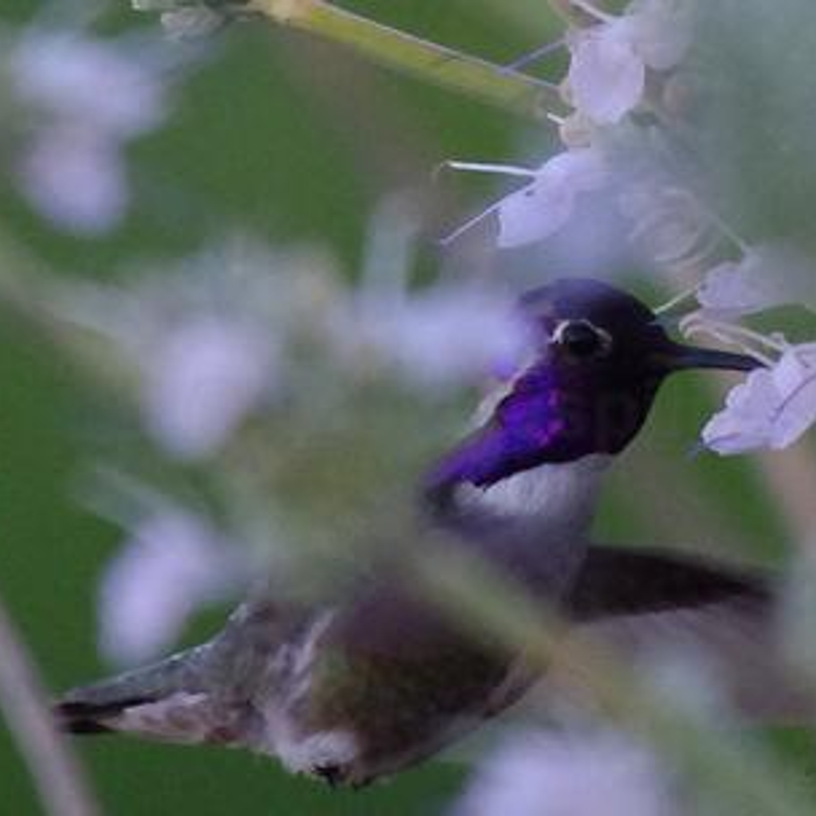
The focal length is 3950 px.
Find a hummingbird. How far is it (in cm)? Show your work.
Pixel: (479, 505)
Opposite edges: (71, 731), (742, 355)
Span in pixels = √((742 - 71)² + (731 - 355)²) = 769 px
True span ≈ 8.5 cm
Depth = focal length × true span / span in pixels = 3950 × 8.5 / 769 = 43.7 cm
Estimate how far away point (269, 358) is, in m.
0.284
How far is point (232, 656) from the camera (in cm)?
44.4
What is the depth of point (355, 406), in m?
0.292
